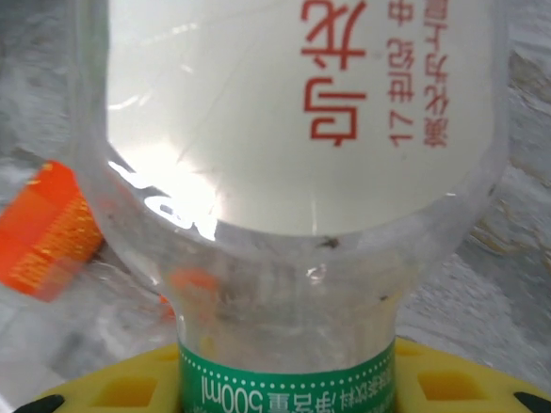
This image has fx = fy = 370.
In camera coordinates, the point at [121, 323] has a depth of 241 millimetres.
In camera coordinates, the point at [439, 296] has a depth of 198 millimetres.
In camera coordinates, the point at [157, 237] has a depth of 62 millimetres.
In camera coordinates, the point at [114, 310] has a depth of 246 millimetres.
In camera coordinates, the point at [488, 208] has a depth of 211 millimetres.
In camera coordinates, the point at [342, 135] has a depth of 57 millimetres.
